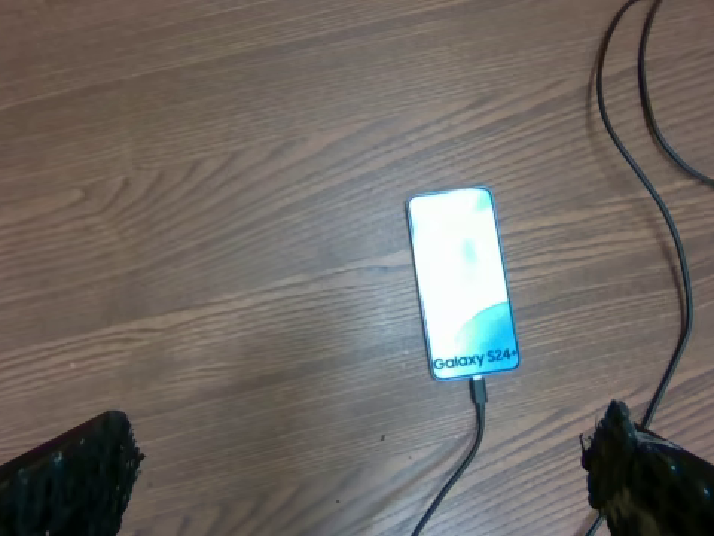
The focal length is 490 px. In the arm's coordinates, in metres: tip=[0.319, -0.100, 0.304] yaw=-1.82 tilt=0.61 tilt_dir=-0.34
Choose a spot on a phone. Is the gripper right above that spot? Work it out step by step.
Phone: pixel (454, 224)
Spot straight below the gripper: (346, 366)
Error right in the image: about 0.090 m
Error up in the image: about 0.121 m
Image right, in the arm's axes = (cos(yaw), sin(yaw)) = (cos(-1.82), sin(-1.82)) = (-0.247, -0.969)
Image up, in the arm's axes = (-sin(yaw), cos(yaw)) = (0.969, -0.247)
Move = error right * image right + error up * image up = 0.090 * (-0.247, -0.969) + 0.121 * (0.969, -0.247) = (0.095, -0.117) m
New position = tip + move = (0.319, -0.100) + (0.095, -0.117) = (0.414, -0.217) m
Length of the move = sqrt(0.095^2 + (-0.117)^2) = 0.151 m
Lined up (within 0.02 m)? 0.151 >= 0.02, so no
